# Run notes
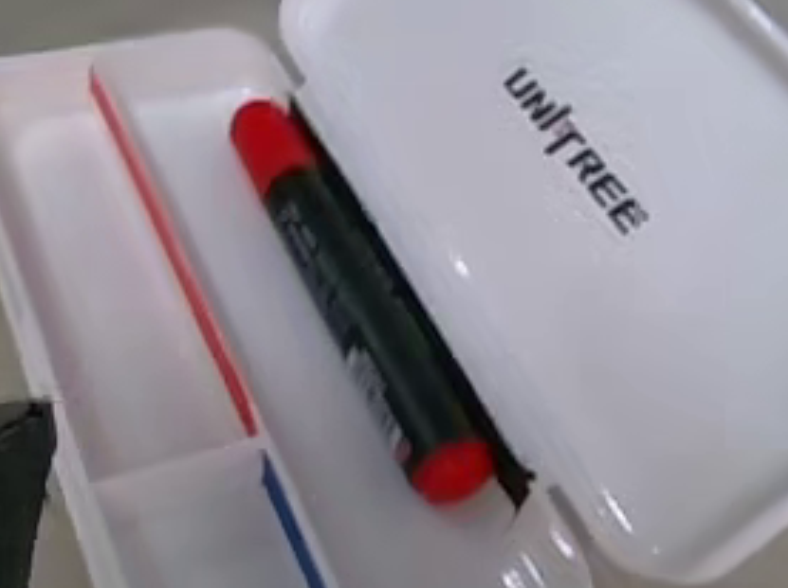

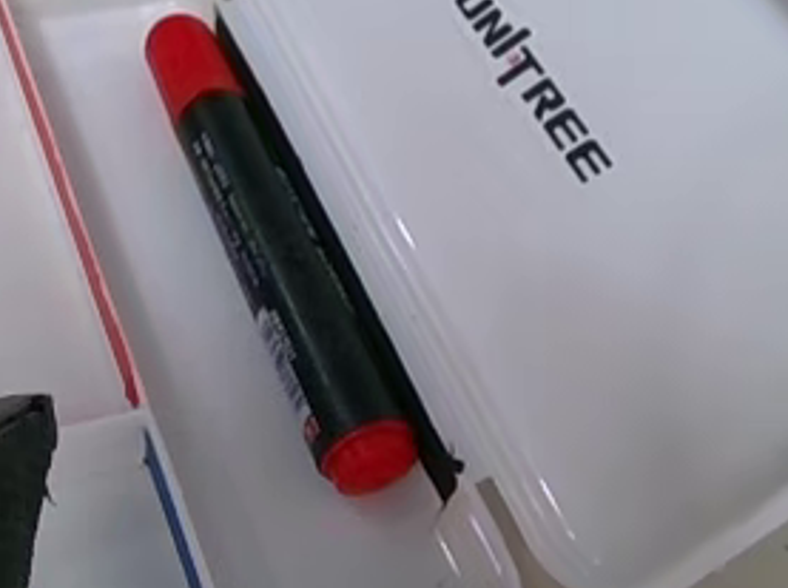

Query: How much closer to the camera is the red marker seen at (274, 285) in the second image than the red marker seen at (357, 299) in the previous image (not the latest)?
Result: 0.040 m
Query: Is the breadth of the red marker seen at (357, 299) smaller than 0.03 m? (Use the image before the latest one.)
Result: yep
